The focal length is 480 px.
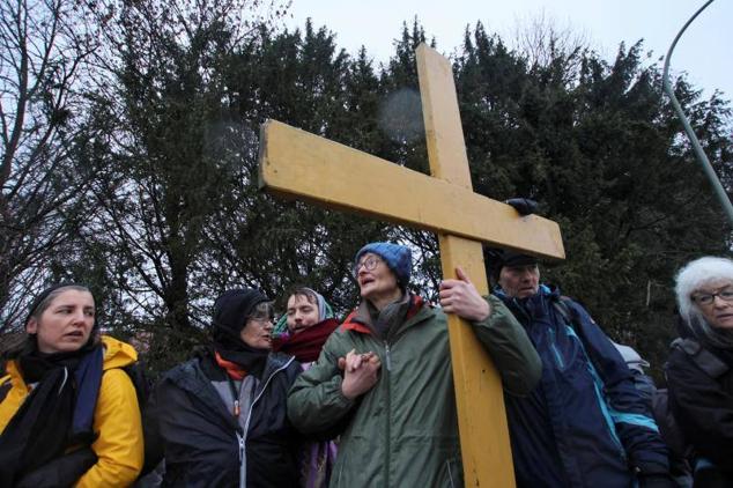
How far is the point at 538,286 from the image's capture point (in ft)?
6.79

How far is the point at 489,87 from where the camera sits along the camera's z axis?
33.4ft

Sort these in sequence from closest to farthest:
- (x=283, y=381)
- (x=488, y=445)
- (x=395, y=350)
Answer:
(x=488, y=445), (x=395, y=350), (x=283, y=381)

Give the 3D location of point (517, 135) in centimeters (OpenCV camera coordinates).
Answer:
(270, -193, 868)

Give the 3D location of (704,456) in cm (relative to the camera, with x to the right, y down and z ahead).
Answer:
(113, 71, 162)

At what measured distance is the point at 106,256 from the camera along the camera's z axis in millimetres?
6875

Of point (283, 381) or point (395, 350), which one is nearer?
point (395, 350)

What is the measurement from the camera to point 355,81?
905 cm

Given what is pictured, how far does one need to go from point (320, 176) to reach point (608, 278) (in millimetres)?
6677

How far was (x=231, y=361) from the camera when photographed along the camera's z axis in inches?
81.0

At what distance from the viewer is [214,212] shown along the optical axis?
23.3 feet

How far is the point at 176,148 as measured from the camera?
7.14m

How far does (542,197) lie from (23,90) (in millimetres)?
7870

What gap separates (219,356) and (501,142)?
7.67 meters

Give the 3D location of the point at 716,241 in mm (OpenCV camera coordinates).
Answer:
(6811, -56, 9445)

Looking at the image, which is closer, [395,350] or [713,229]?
[395,350]

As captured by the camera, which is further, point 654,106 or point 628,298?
point 654,106

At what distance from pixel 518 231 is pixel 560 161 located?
7144 mm

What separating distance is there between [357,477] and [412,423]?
0.24 meters

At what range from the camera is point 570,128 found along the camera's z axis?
8461 mm

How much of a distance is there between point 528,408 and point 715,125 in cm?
1068

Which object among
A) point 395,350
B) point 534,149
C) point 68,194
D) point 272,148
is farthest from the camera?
point 534,149

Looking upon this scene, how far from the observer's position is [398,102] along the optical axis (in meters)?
8.74
